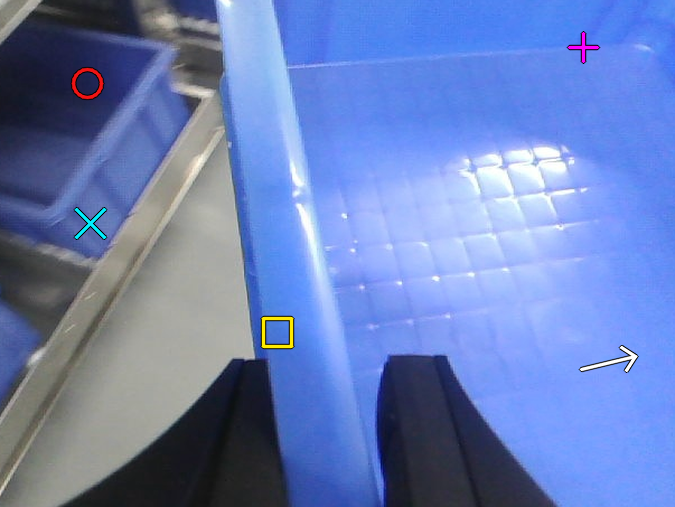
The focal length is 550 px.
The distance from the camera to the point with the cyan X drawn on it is 86.6 cm.
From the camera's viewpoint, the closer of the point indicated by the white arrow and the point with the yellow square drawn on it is the point with the yellow square drawn on it.
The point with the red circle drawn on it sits 111.5 cm from the camera.
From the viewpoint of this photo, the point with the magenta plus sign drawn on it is 37.2 cm away.
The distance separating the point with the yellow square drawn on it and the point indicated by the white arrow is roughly 23.7 cm.
